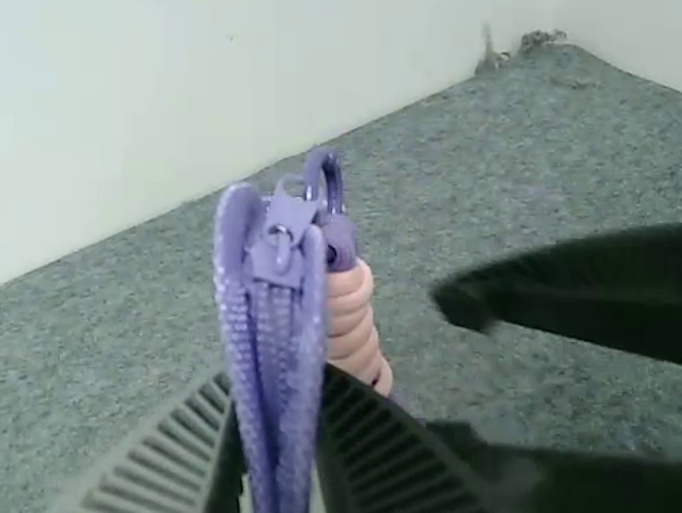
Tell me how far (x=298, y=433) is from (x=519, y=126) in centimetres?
59.1

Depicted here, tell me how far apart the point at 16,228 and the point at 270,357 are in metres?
0.449

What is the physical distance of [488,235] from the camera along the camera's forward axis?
1.678ft

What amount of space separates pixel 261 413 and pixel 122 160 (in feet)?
1.471

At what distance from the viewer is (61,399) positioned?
0.399 meters

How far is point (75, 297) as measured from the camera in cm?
47.1

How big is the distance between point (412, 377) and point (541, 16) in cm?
54.7

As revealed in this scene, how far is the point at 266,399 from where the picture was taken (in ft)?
0.328

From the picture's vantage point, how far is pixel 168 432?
0.328ft

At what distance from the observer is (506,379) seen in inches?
15.81

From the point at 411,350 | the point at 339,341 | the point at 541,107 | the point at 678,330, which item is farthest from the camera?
the point at 541,107

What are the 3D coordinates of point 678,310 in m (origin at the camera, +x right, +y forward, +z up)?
(0.065, 0.122, -0.010)

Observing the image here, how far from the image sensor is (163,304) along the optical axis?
463 millimetres

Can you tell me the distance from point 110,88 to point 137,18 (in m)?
0.056

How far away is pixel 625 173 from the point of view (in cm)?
56.8

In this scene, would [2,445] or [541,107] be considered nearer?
[2,445]

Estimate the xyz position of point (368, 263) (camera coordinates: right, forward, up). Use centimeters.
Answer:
(2.2, 48.9, -0.6)

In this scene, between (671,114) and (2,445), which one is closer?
(2,445)

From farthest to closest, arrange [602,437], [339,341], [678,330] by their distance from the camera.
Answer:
1. [602,437]
2. [339,341]
3. [678,330]

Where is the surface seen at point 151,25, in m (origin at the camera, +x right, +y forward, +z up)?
(-0.144, 0.463, 0.175)

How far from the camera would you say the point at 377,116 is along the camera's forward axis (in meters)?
0.664

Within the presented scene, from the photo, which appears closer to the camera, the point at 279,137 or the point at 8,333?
the point at 8,333

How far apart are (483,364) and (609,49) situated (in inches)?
18.84
